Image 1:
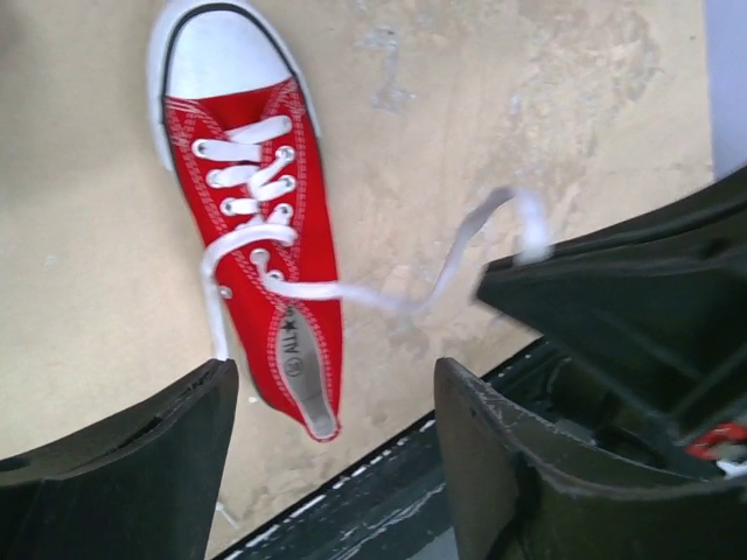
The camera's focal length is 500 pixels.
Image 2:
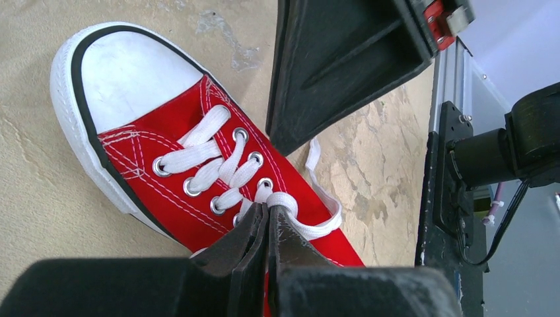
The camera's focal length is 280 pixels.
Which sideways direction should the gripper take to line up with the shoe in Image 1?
left
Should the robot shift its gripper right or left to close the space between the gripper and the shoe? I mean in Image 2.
left
